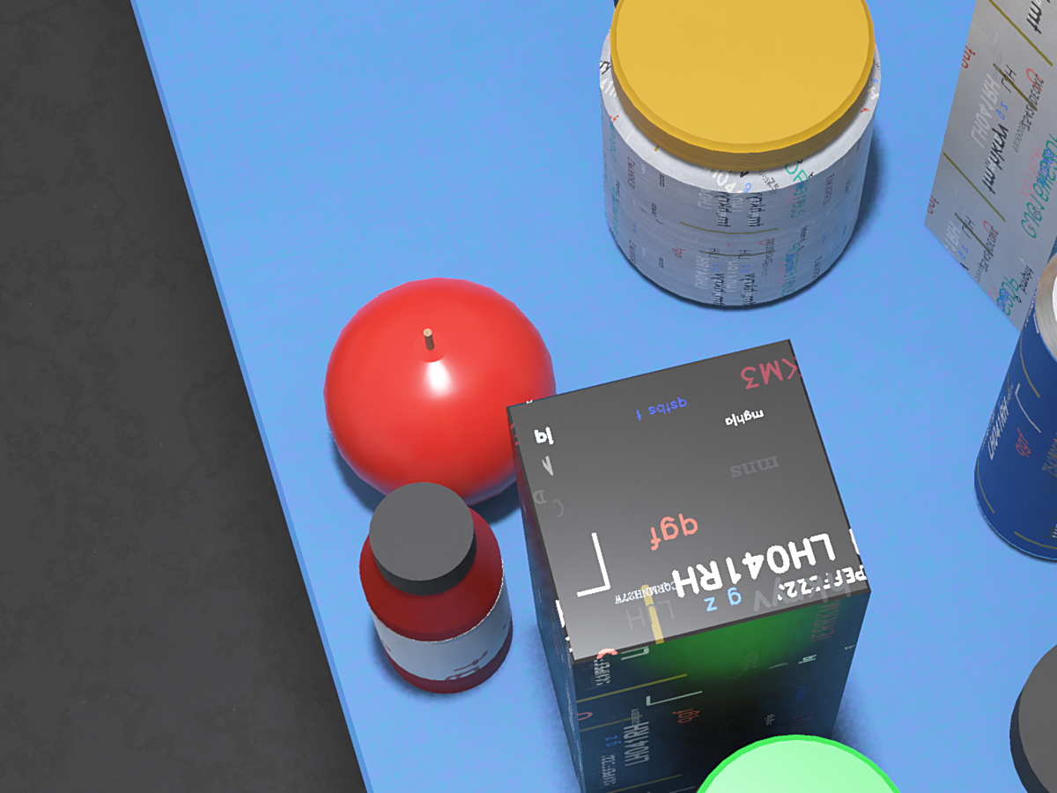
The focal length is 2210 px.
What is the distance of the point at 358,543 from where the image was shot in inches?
28.59

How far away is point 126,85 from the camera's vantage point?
1807 mm

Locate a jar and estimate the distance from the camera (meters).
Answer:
(736, 140), 0.663 meters

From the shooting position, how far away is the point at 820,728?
636 mm

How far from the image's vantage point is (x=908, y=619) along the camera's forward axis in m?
0.706

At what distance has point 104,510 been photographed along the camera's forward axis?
1.652m

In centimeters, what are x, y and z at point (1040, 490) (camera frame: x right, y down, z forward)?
(15.4, 2.8, 66.5)

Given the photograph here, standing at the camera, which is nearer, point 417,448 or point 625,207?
point 417,448

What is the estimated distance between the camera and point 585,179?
77.8 centimetres

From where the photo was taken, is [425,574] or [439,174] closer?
[425,574]

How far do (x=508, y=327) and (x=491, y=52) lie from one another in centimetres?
15.4

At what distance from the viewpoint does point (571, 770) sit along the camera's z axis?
69.1cm

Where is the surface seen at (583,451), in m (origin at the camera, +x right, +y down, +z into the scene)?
(0.014, 0.014, 0.548)

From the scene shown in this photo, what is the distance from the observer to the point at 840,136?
26.79 inches

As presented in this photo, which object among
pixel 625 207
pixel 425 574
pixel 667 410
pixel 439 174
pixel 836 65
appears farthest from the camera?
pixel 439 174

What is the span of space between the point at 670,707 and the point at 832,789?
0.156ft

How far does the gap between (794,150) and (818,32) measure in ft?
0.130

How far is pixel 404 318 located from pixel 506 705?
0.127m
